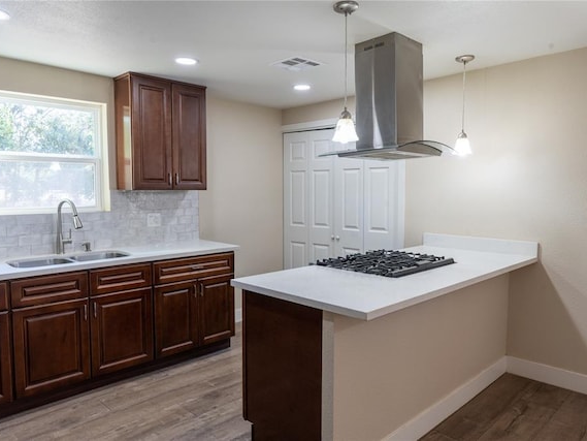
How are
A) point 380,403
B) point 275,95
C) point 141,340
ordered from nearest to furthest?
point 380,403, point 141,340, point 275,95

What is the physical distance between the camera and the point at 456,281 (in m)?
2.23

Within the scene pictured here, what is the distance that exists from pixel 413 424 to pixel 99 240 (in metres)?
2.66

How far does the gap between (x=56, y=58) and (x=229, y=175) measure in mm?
1838

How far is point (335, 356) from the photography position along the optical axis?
6.21 ft

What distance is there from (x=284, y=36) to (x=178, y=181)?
5.24ft

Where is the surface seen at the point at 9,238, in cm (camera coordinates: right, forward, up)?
(-200, 303, -12)

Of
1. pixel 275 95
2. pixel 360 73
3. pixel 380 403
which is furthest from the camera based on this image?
pixel 275 95

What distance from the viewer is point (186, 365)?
342 centimetres

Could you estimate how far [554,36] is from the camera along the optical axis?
2.57m

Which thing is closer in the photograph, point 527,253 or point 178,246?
point 527,253

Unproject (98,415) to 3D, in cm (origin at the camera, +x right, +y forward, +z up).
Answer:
(-120, 264, -120)

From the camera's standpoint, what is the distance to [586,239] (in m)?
2.83

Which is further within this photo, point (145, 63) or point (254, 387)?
point (145, 63)

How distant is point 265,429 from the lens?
2.23m

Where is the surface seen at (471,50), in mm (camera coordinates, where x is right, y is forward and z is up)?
(1175, 2800, 1120)

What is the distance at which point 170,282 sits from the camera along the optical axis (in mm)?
3315

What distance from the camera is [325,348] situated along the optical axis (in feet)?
6.25

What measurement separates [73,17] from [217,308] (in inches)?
91.7

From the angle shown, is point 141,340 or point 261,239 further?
point 261,239

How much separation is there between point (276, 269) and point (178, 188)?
1.73 metres

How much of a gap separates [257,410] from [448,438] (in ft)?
3.54

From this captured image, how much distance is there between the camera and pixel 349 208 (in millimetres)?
4236
